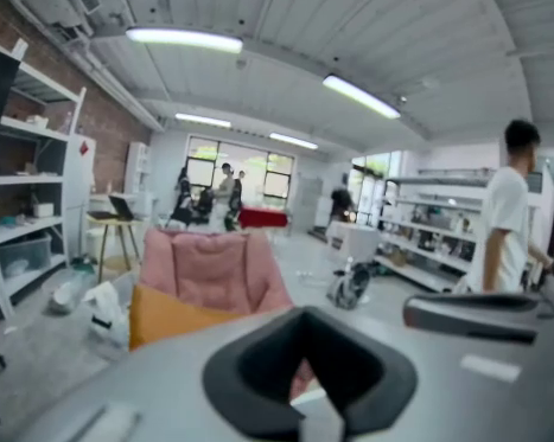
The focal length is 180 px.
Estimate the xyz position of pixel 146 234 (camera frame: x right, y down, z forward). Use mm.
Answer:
(-585, 58, 728)

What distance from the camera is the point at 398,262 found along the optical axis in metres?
2.705

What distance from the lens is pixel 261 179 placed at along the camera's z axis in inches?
212.50

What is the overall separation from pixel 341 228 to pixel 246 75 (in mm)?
2992

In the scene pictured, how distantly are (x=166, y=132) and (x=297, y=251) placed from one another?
15.595 feet

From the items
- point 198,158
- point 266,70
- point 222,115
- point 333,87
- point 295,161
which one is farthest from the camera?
point 295,161

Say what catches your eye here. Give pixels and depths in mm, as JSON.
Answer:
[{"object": "chair", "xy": [211, 271], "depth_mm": 839}, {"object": "cushion", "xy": [164, 316], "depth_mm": 468}]

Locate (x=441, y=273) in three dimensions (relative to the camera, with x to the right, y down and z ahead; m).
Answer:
(2.972, 0.981, 2.391)

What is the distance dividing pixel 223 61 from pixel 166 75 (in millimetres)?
1198

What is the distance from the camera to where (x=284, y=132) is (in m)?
4.568

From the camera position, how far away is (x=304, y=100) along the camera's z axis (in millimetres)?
2785

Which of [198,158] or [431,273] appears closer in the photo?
[431,273]

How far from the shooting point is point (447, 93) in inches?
54.34

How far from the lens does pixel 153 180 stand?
451.5 cm

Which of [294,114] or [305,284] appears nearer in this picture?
[305,284]

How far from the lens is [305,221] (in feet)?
19.049

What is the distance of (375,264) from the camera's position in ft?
9.748

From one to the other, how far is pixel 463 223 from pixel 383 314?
1.754m
